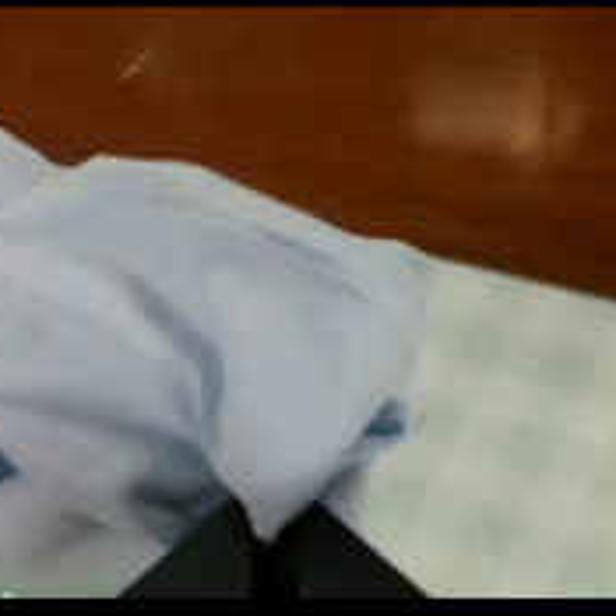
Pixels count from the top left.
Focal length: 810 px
Pixel (593, 403) and pixel (385, 177) differ in depth, and the closer of them is pixel (593, 403).
The estimated depth of pixel (283, 170) from the camera is 805 mm.
From where the picture was taken, pixel (160, 82) is about 871 mm away.
Pixel (132, 79) has a depth from the camera of 883 mm.
In this image, the depth of pixel (557, 554) is roughly 603 mm.
Between pixel (283, 170) and pixel (160, 82), the distance is 183 mm.
The photo places pixel (311, 124) at a depth of 805 mm.
